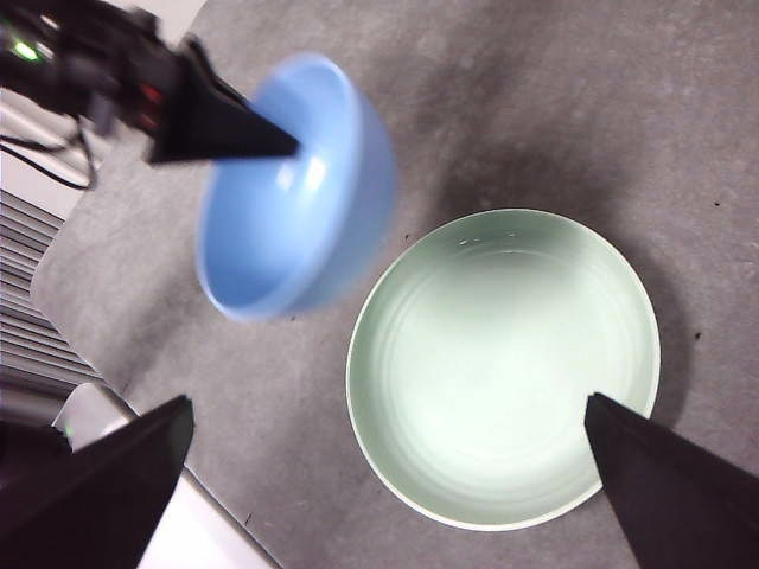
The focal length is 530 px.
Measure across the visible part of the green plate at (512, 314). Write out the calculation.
True span ≈ 19.7 cm
Opposite edges: (408, 504), (592, 231)
Apparent span = √((592 - 408)² + (504 - 231)²) = 329 px
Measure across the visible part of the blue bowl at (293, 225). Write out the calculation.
True span ≈ 13.7 cm
Opposite edges: (236, 318), (358, 93)
Apparent span = √((358 - 236)² + (318 - 93)²) = 256 px
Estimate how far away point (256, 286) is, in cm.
33.4
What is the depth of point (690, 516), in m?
0.086
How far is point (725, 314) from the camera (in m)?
0.295
